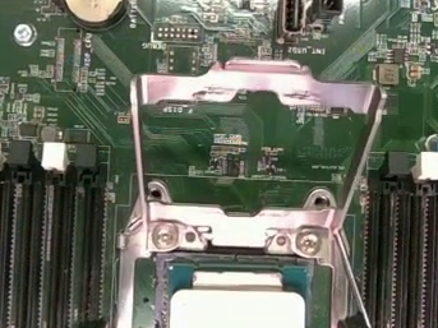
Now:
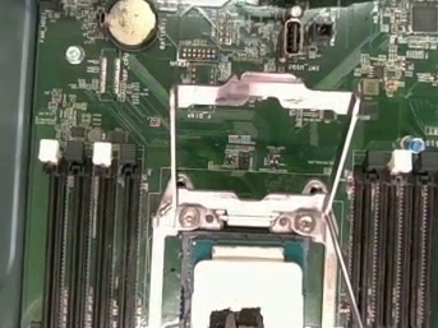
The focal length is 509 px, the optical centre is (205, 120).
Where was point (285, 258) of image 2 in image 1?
[284, 286]
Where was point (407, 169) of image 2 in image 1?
[437, 175]
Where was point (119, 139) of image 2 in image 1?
[79, 139]
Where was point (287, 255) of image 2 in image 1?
[287, 283]
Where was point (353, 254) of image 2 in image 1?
[367, 280]
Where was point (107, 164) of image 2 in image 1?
[61, 169]
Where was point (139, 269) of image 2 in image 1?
[104, 299]
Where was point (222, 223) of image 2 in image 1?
[206, 243]
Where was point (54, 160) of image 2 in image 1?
out of view
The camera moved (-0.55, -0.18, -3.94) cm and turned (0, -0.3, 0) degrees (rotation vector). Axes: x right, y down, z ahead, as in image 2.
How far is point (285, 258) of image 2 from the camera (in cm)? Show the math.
In image 1: (284, 286)
Lens distortion: small
Without the rotation = (284, 286) rotated by (0, 0.3, 0) degrees = (287, 286)
Disparity in y = 286 − 258 = 28 px
Pixels from centre = 286 − 120 = 166 px
Depth = (focal length × move down − pixels from centre × move ahead) ÷ disparity = (509 × (-0.18) − 166 × (-3.94)) ÷ 28 = (-91.62 − (-654.04)) ÷ 28 = 562.42 ÷ 28 = 20.1 cm
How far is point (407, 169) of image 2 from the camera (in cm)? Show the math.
In image 1: (437, 175)
Lens distortion: small
Without the rotation = (437, 175) rotated by (0, 0.3, 0) degrees = (440, 175)
Disparity in x = 440 − 407 = 33 px
Pixels from centre = 440 − 205 = 235 px
Depth = (focal length × move right − pixels from centre × move ahead) ÷ disparity = (509 × (-0.55) − 235 × (-3.94)) ÷ 33 = (-279.95 − (-925.9)) ÷ 33 = 645.95 ÷ 33 = 19.6 cm
